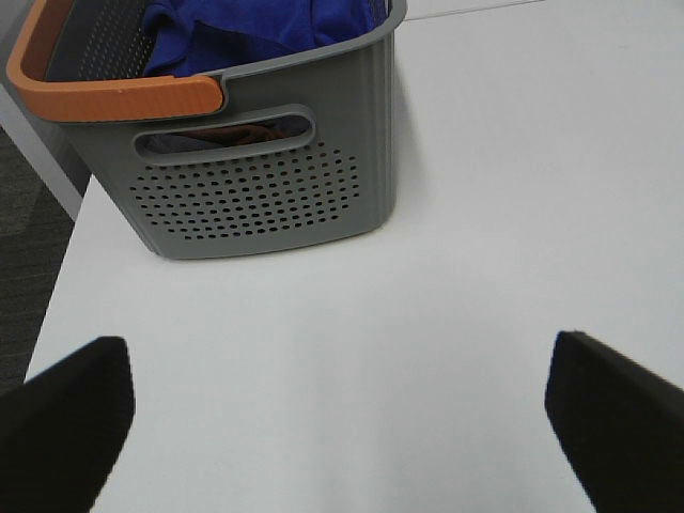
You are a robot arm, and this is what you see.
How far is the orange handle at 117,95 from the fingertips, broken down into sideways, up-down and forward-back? 12.7 cm to the left, 3.8 cm up, 21.8 cm forward
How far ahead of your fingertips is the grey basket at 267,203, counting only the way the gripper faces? 28.5 cm
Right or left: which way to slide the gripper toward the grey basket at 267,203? Left
